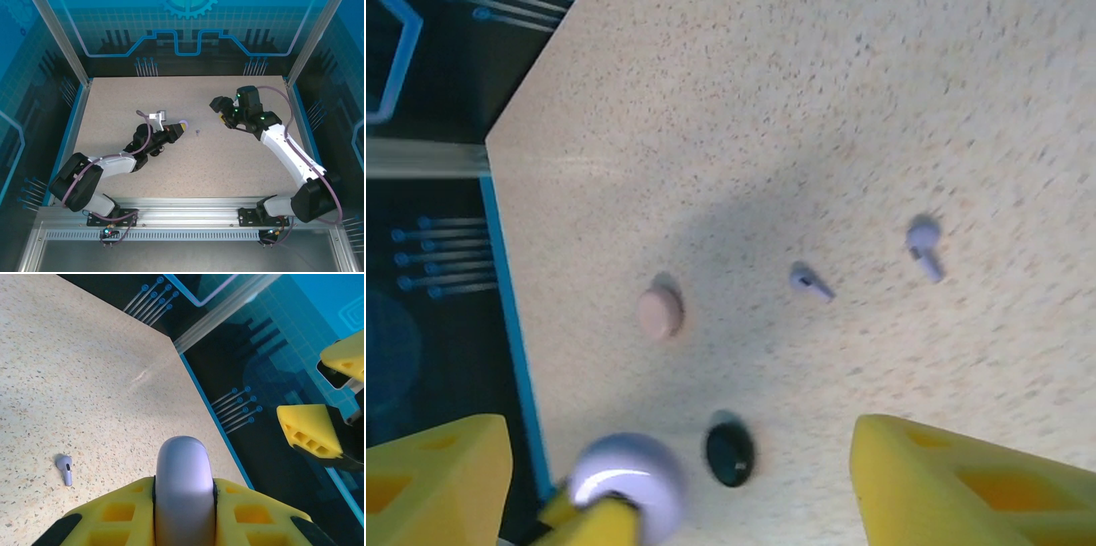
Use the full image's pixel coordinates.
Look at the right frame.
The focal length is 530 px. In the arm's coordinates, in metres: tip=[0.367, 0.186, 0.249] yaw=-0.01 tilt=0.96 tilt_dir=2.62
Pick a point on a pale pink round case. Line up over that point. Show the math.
Pale pink round case: pixel (659, 312)
Where the gripper would land: (1081, 301)
Offset right in the picture ≈ -0.298 m
Offset up in the picture ≈ -0.040 m
Picture right, in the arm's axes = (cos(yaw), sin(yaw)) = (cos(-0.01), sin(-0.01)) = (1.000, -0.010)
Picture up, in the arm's axes = (-sin(yaw), cos(yaw)) = (0.010, 1.000)
Move = offset right * picture right + offset up * picture up = -0.298 * (1.000, -0.010) + (-0.040) * (0.010, 1.000) = (-0.298, -0.037) m
New position = tip + move = (0.367, 0.186) + (-0.298, -0.037) = (0.069, 0.149) m
Length of the move = sqrt((-0.298)^2 + (-0.037)^2) = 0.300 m
Lined up before moving (within 0.02 m)? 0.300 >= 0.02, so no
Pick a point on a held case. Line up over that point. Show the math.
Held case: pixel (630, 482)
Where the gripper would land: (1081, 301)
Offset right in the picture ≈ -0.094 m
Offset up in the picture ≈ -0.061 m
Picture right, in the arm's axes = (cos(yaw), sin(yaw)) = (cos(-0.01), sin(-0.01)) = (1.000, -0.010)
Picture up, in the arm's axes = (-sin(yaw), cos(yaw)) = (0.010, 1.000)
Move = offset right * picture right + offset up * picture up = -0.094 * (1.000, -0.010) + (-0.061) * (0.010, 1.000) = (-0.095, -0.060) m
New position = tip + move = (0.367, 0.186) + (-0.095, -0.060) = (0.272, 0.126) m
Length of the move = sqrt((-0.095)^2 + (-0.060)^2) = 0.112 m
Lined up before moving (within 0.02 m)? 0.112 >= 0.02, so no
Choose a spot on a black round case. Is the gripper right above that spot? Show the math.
Black round case: pixel (731, 452)
Where the gripper would land: (1081, 301)
Offset right in the picture ≈ -0.213 m
Offset up in the picture ≈ -0.138 m
Picture right, in the arm's axes = (cos(yaw), sin(yaw)) = (cos(-0.01), sin(-0.01)) = (1.000, -0.010)
Picture up, in the arm's axes = (-sin(yaw), cos(yaw)) = (0.010, 1.000)
Move = offset right * picture right + offset up * picture up = -0.213 * (1.000, -0.010) + (-0.138) * (0.010, 1.000) = (-0.214, -0.136) m
New position = tip + move = (0.367, 0.186) + (-0.214, -0.136) = (0.153, 0.050) m
Length of the move = sqrt((-0.214)^2 + (-0.136)^2) = 0.254 m
Lined up (within 0.02 m)? 0.254 >= 0.02, so no
